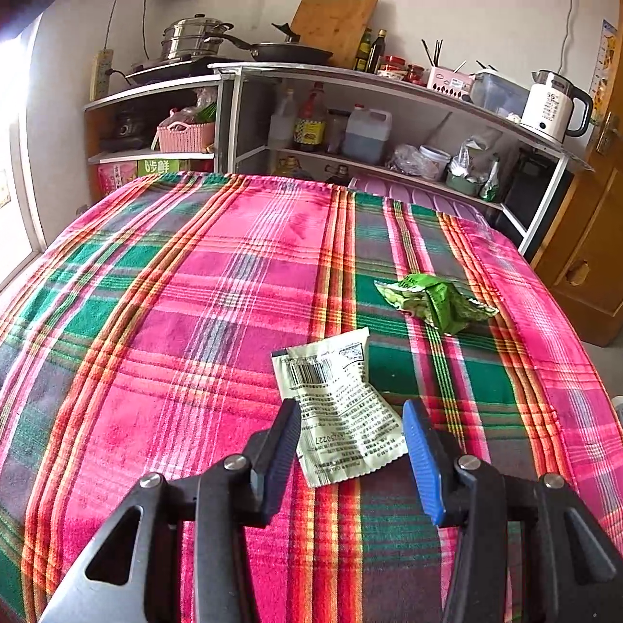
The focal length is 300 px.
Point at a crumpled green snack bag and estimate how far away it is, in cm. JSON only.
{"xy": [436, 299], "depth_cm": 18.4}
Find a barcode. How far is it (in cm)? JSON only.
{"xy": [311, 372], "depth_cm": 16.0}
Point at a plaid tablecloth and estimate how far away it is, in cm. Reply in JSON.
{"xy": [162, 335], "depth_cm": 15.5}
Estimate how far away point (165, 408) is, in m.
0.12
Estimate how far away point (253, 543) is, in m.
0.09
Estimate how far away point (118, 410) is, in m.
0.12
